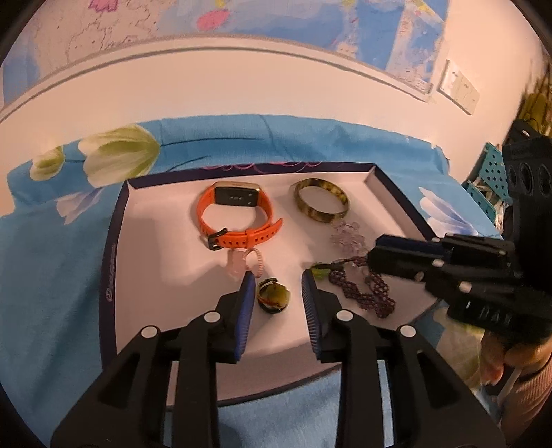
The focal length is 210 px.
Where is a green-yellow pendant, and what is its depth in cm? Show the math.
Location: (274, 300)
Opposite edges: (260, 307), (283, 285)
Span in the image = √((283 - 260)² + (307 - 285)²) = 32 px
True span ≈ 2.2 cm
Depth = focal length × true span / span in the image = 210 × 2.2 / 32 = 14.4 cm
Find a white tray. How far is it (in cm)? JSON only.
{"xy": [114, 241], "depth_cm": 12.6}
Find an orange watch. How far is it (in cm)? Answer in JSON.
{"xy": [238, 221], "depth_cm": 18.9}
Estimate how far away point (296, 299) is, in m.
0.149
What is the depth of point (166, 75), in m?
0.183
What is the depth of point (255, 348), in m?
0.121
